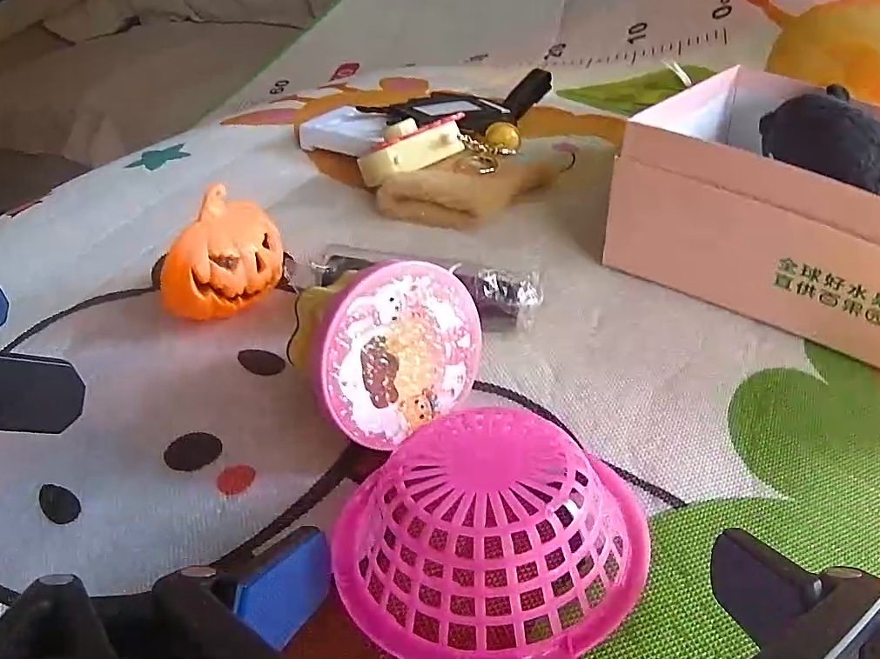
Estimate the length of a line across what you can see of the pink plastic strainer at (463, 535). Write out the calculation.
Actual size ~ 6.3 cm
Edge pixels: (354, 497), (637, 598)
Size in the image = sqrt((637 - 354)**2 + (598 - 497)**2) = 300 px
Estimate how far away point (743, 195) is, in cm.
23.2
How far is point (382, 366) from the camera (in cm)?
17.7
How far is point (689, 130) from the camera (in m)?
0.32
